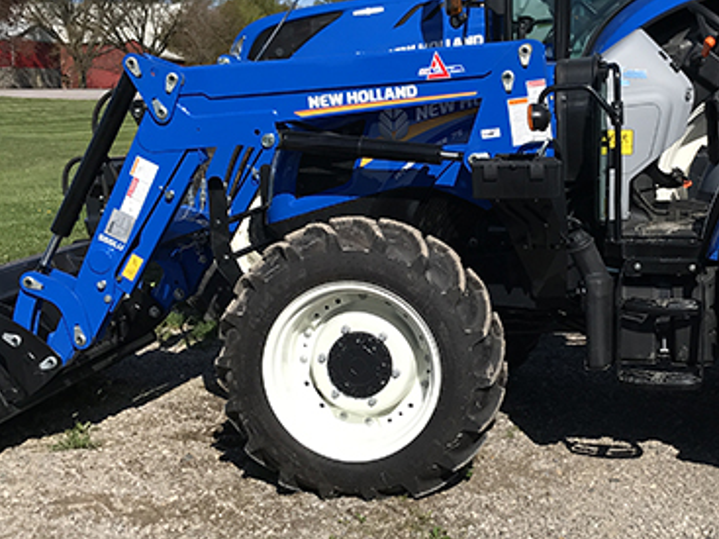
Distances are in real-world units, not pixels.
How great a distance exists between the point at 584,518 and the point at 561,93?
5.00 feet

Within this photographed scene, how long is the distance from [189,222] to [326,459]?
1.32m

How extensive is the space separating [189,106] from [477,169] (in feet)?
3.62

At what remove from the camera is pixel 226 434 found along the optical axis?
475cm

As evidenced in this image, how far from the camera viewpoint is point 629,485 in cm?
392

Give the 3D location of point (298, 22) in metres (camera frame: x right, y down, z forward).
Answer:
(-0.64, -2.66, 11.88)

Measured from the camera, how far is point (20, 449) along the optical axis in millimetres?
4650

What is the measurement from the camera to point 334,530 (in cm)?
369

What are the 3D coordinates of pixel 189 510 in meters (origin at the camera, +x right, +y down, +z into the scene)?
(-0.58, 0.84, 3.95)

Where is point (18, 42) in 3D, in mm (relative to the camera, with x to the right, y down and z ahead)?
(-17361, -11737, 58709)

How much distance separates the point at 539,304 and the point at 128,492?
1679mm

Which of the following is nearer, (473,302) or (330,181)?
(473,302)

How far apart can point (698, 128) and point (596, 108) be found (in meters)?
0.69

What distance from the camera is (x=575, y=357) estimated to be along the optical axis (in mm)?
5654

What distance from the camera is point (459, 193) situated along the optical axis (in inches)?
164

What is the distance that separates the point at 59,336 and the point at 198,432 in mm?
786

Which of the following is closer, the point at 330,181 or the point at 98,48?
the point at 330,181

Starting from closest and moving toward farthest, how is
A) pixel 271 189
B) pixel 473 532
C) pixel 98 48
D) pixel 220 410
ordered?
pixel 473 532
pixel 271 189
pixel 220 410
pixel 98 48

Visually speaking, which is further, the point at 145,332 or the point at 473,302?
the point at 145,332

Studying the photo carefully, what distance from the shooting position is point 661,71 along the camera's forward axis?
13.9ft

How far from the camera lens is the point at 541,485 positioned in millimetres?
3982

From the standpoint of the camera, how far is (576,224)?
4.05 meters

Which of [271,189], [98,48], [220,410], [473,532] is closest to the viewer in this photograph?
[473,532]
